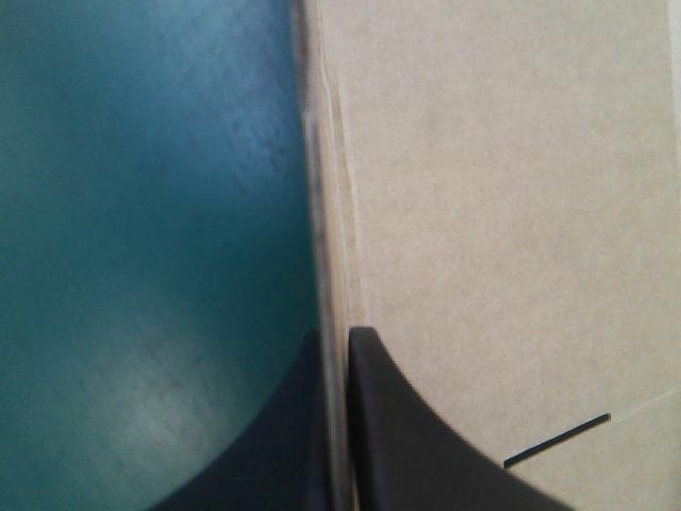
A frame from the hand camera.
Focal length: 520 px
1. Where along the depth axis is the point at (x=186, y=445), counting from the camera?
23.0 cm from the camera.
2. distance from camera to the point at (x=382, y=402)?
Roughly 8.4 cm.
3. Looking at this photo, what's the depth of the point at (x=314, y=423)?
I'd estimate 7.9 cm.
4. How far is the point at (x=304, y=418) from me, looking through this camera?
That's 8.0 cm.
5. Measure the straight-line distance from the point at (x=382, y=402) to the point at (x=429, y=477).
approx 2.1 cm
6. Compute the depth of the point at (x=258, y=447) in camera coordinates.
Estimated at 7.3 cm.
